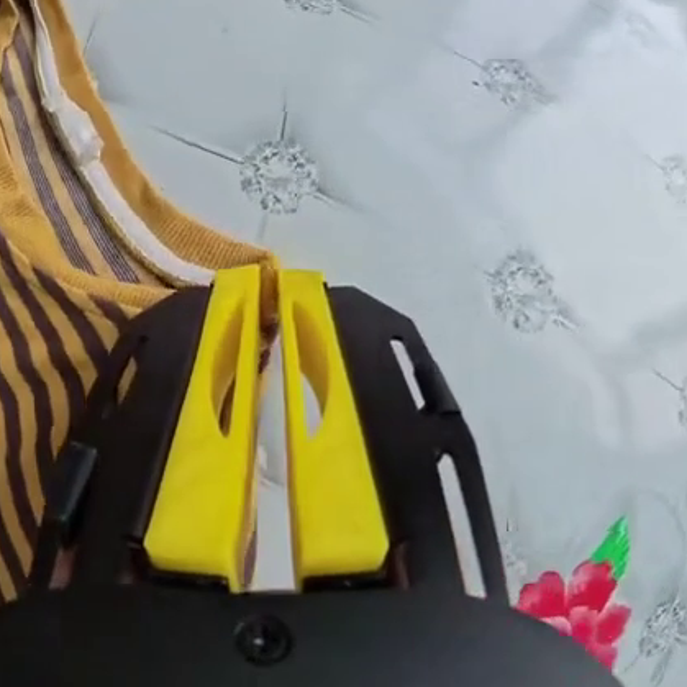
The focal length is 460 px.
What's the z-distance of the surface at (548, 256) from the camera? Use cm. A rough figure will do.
18 centimetres.
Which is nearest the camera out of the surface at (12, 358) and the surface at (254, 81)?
The surface at (12, 358).
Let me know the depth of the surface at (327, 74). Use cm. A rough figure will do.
18 centimetres.
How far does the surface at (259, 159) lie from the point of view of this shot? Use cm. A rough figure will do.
17 centimetres.
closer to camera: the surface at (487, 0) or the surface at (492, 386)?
The surface at (492, 386).
